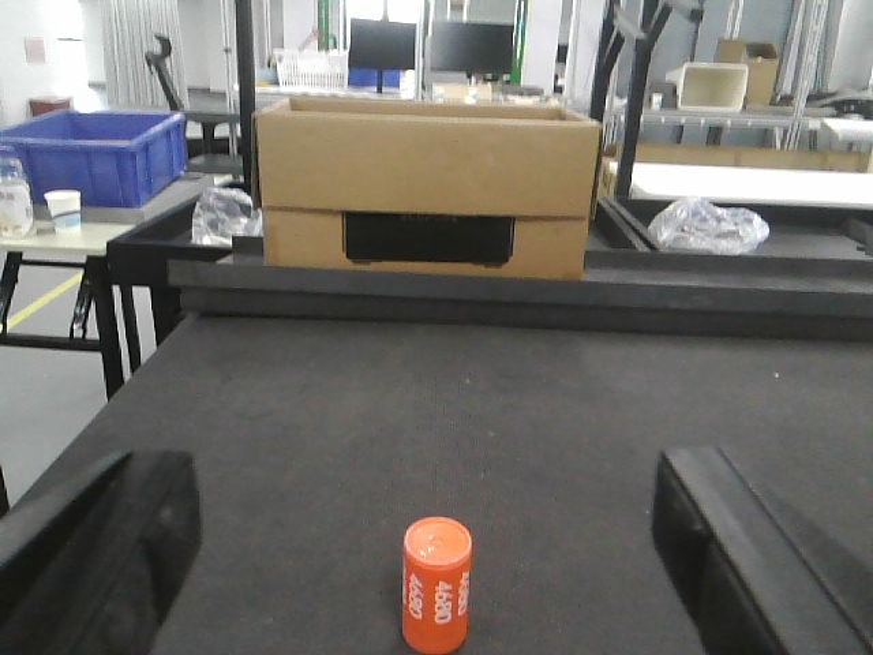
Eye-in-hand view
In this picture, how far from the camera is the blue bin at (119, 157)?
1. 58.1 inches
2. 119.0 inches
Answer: 1.
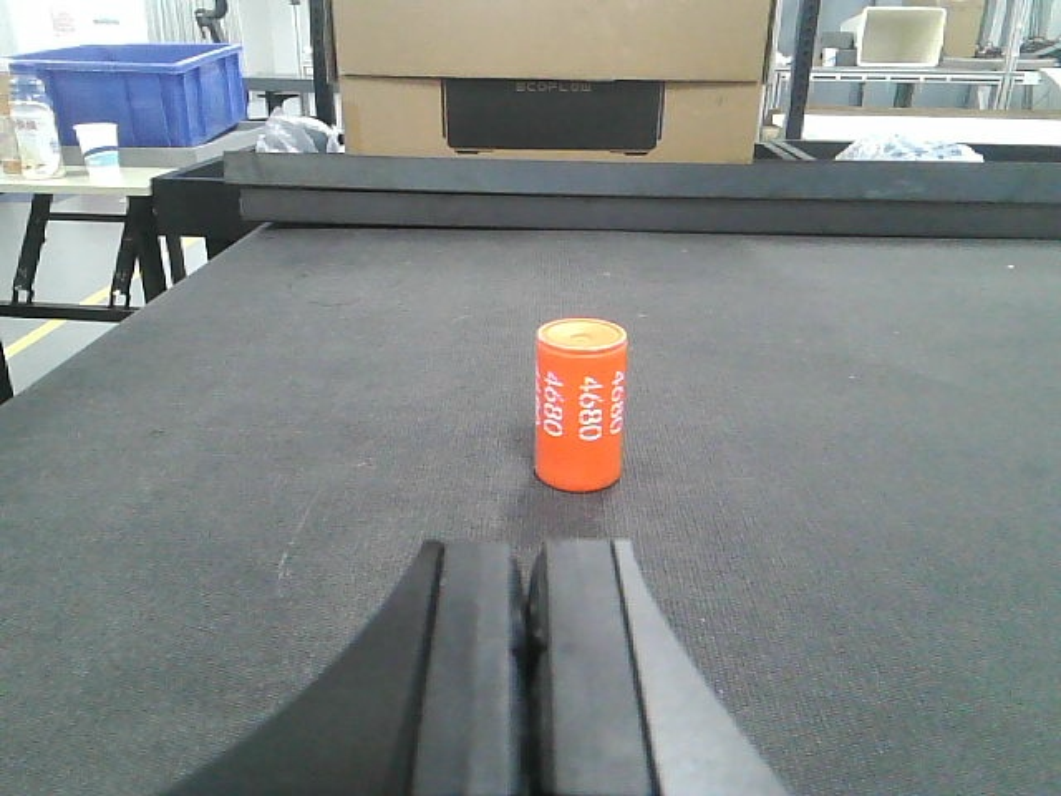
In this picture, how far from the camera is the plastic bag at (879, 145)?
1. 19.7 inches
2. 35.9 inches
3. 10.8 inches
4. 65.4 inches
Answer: 4.
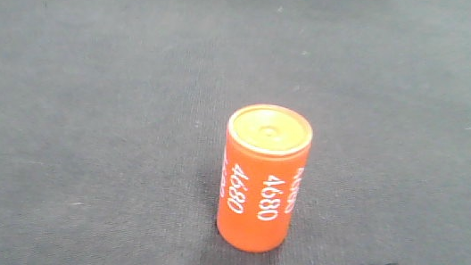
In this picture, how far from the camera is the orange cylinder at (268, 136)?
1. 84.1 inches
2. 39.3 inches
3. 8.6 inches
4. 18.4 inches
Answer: 3.
